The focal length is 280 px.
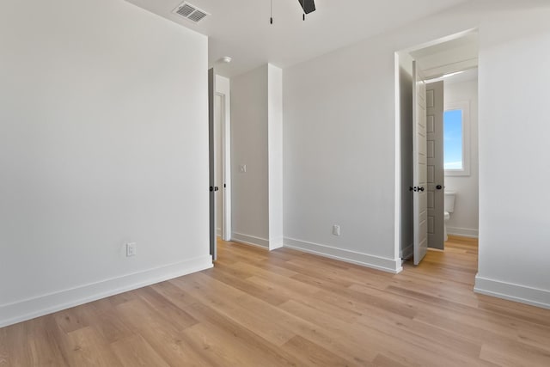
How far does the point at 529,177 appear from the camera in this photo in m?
2.22

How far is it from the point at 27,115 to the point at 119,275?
56.3 inches

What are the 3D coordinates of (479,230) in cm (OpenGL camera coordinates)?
(178, -41, -247)

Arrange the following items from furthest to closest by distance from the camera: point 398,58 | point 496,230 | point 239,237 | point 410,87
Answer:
point 239,237 > point 410,87 > point 398,58 > point 496,230

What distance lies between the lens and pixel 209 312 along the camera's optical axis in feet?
7.00

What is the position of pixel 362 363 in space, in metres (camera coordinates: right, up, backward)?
(0.48, -0.99, -1.56)

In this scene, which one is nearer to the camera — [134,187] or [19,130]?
[19,130]

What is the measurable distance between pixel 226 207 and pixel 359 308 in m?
2.73

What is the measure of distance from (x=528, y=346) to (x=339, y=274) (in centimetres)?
151

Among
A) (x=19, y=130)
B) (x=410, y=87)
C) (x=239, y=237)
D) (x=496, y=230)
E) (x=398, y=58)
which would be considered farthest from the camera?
(x=239, y=237)

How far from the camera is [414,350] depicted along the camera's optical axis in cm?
166

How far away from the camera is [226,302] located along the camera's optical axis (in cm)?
231

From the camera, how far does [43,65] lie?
2104 millimetres

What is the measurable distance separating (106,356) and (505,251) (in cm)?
298

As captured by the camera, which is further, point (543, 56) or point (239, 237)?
point (239, 237)

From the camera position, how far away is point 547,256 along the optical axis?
216cm

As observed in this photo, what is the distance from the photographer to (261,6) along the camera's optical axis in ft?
8.37

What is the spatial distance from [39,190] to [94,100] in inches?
32.2

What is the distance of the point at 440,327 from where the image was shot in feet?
6.28

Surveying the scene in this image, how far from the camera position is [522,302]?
7.35 feet

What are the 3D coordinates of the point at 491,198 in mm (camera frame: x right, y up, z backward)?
(1828, -130, -2391)

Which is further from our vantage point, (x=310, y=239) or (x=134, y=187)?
(x=310, y=239)

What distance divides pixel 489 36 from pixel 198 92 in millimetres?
2718
